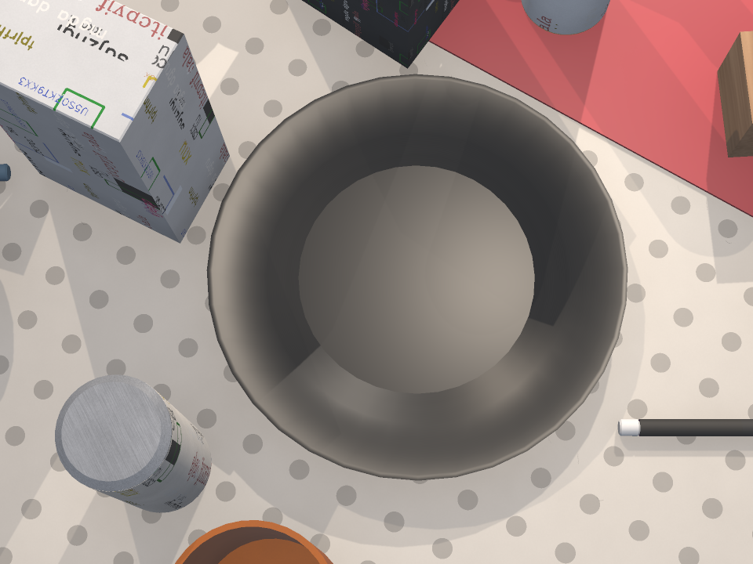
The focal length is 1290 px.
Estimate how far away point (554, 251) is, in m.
0.728
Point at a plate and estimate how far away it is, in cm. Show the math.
Location: (417, 277)
Edges: (271, 131), (563, 422)
Apparent span = sqrt((563 - 271)^2 + (422 - 131)^2) = 412 px
Actual span: about 23.1 cm
Distance = focal length * actual span / apparent span = 1290 * 23.1 / 412 = 72.3 cm
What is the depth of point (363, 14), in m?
0.734
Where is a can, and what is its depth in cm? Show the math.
Location: (132, 445)
Edges: (109, 495), (159, 394)
Apparent span = sqrt((159 - 109)^2 + (495 - 394)^2) = 113 px
Actual span: about 5.0 cm
Distance = focal length * actual span / apparent span = 1290 * 5.0 / 113 = 57.1 cm
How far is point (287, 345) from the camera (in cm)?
71.6
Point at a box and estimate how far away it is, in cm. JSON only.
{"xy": [110, 108], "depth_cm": 58.6}
